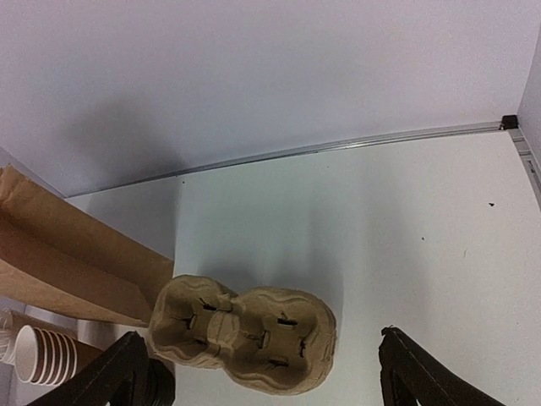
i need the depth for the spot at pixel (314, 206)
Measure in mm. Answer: 425
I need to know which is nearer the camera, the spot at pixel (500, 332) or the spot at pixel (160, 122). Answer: spot at pixel (500, 332)
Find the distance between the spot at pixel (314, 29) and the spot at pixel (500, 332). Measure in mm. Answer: 433
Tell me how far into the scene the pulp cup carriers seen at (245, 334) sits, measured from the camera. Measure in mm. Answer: 277
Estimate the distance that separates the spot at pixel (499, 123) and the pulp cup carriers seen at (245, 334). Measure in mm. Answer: 516
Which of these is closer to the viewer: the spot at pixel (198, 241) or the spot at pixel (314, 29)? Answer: spot at pixel (314, 29)
